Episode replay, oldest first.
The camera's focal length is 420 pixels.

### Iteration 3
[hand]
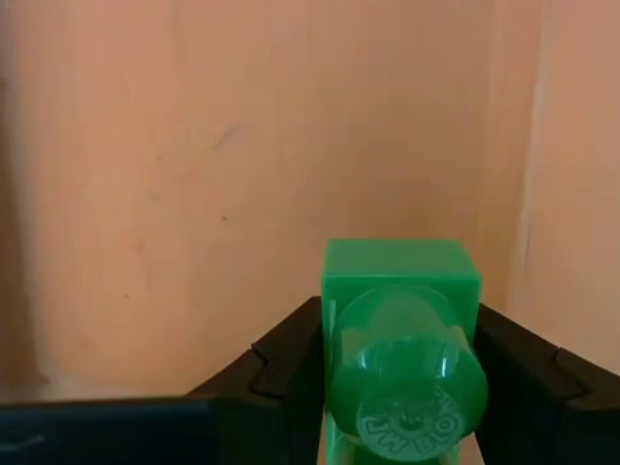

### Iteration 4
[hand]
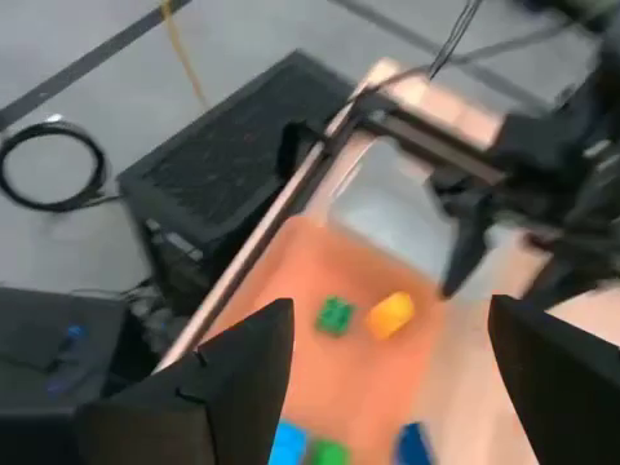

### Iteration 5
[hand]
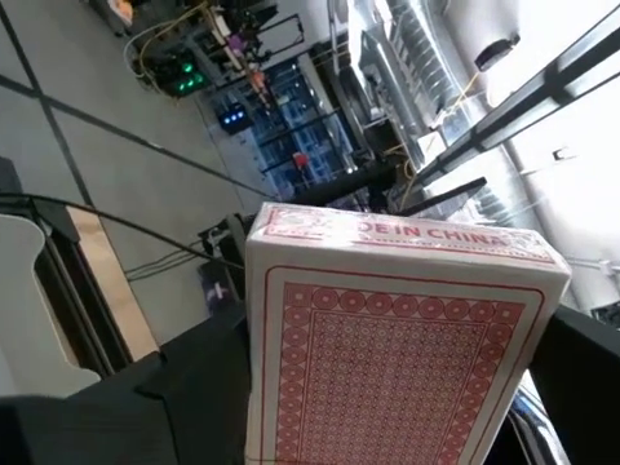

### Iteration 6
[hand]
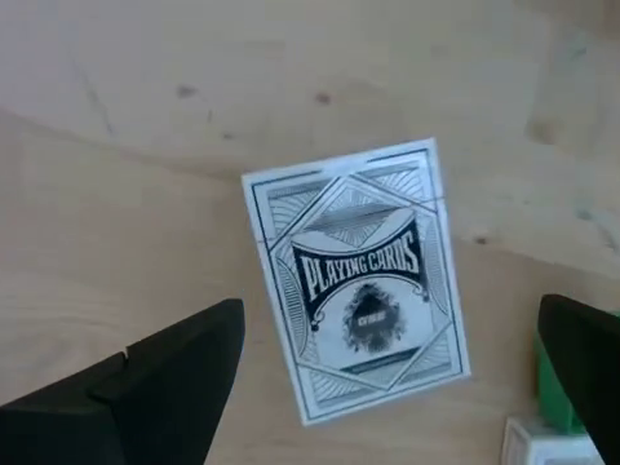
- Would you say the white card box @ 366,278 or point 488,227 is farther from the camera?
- Point 488,227, by depth.
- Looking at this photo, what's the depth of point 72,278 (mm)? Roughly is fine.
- 153 millimeters.
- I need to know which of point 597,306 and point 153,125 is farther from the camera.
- Point 597,306 is the farther one.
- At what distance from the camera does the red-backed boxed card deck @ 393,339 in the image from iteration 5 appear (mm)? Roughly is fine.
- That's 89 millimeters.
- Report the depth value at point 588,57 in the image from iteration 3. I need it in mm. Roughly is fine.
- Somewhere near 116 millimeters.
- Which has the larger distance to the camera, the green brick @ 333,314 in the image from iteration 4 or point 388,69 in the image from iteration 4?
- Point 388,69 in the image from iteration 4 is the more distant one.
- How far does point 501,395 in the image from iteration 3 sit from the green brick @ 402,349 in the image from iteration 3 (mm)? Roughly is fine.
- Straight line: 23 millimeters.
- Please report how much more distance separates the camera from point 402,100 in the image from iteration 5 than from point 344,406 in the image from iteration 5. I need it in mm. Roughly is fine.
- Approximately 4930 millimeters.
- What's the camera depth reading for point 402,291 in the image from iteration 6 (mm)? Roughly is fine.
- Somewhere near 145 millimeters.
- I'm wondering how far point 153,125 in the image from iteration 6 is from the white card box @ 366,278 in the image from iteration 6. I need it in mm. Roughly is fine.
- Looks like 90 millimeters.
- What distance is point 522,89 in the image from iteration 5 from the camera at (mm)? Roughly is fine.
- I'd estimate 2283 millimeters.
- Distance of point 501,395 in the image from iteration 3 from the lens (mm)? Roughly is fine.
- 72 millimeters.
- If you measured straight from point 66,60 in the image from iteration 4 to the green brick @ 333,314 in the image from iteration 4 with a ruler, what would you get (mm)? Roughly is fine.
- Close to 1781 millimeters.
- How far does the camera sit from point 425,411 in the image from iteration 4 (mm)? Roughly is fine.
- The depth is 424 millimeters.
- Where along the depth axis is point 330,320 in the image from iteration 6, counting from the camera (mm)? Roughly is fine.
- 144 millimeters, roughly.
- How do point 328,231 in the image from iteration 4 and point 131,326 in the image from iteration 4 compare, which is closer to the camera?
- Point 328,231 in the image from iteration 4 is nearer the lens.
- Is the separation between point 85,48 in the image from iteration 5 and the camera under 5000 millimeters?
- yes
